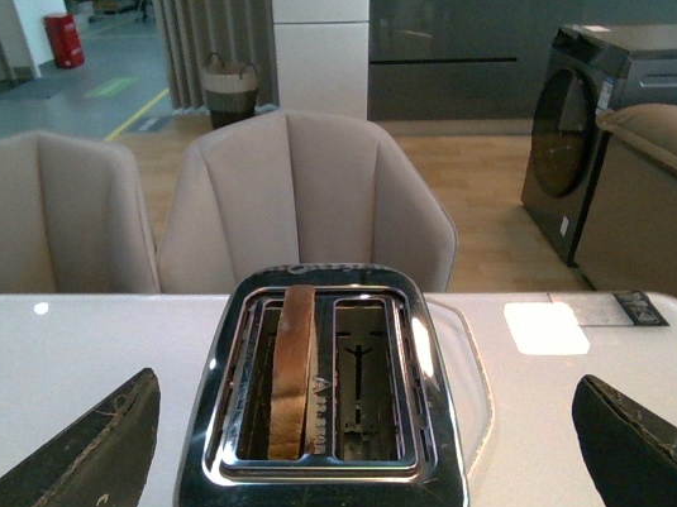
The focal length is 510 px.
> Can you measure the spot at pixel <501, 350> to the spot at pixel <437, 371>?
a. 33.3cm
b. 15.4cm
a
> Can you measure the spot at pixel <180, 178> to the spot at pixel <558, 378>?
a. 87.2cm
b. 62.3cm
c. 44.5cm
b
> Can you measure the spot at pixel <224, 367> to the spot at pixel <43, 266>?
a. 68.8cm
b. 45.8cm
a
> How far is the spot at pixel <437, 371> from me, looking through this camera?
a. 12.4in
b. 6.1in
a
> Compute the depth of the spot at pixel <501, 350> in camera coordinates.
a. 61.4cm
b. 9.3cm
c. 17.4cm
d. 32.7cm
a
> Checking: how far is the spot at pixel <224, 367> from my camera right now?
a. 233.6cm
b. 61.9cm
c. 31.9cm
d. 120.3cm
c
